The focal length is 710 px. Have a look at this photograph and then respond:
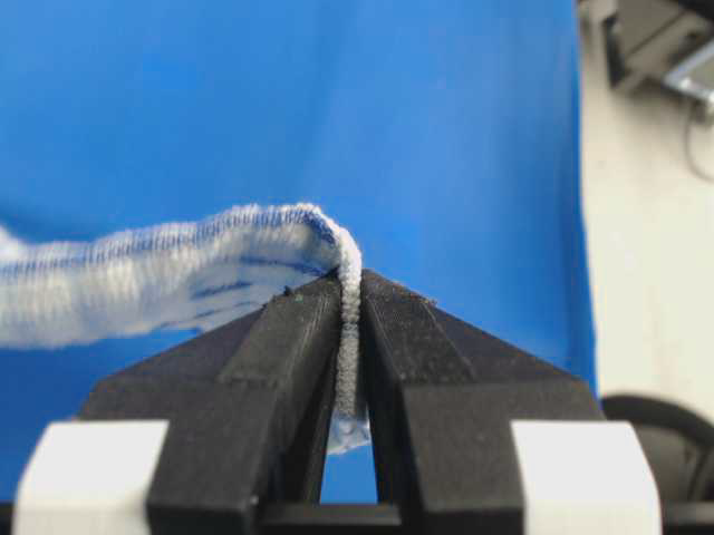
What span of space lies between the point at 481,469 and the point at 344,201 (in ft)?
0.981

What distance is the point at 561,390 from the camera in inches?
3.39

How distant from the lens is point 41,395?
0.875ft

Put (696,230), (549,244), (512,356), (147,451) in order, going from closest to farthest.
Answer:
(147,451) < (512,356) < (549,244) < (696,230)

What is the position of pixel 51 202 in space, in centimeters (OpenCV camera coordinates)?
(-12.5, -2.6, 30.2)

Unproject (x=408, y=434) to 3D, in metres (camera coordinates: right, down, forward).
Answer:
(0.008, 0.020, 0.085)

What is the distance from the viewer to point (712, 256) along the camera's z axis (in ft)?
4.667

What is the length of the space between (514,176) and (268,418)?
36.7 centimetres

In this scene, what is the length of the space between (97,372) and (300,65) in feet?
0.654

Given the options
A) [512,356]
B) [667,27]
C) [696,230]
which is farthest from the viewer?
[696,230]

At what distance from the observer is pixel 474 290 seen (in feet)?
1.260

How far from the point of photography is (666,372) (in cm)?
126.1

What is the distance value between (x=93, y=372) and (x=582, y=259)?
0.288 metres

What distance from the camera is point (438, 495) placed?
0.072 metres

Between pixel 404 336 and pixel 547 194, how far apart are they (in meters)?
0.346

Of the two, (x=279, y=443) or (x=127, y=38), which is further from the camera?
(x=127, y=38)

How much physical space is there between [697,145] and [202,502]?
5.502ft

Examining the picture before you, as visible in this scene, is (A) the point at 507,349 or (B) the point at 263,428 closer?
(B) the point at 263,428

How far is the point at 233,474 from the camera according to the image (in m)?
0.074

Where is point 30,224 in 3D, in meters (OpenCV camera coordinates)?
(-0.130, -0.016, 0.294)

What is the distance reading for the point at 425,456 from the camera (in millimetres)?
78

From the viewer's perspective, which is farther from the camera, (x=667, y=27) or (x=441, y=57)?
(x=667, y=27)

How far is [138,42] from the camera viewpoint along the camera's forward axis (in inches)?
13.68
